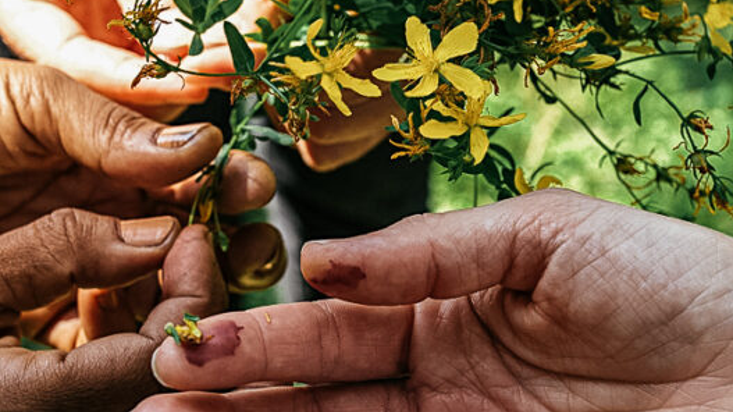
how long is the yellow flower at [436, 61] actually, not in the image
Estimated 0.029 metres.
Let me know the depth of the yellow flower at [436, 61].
About 0.481 metres.
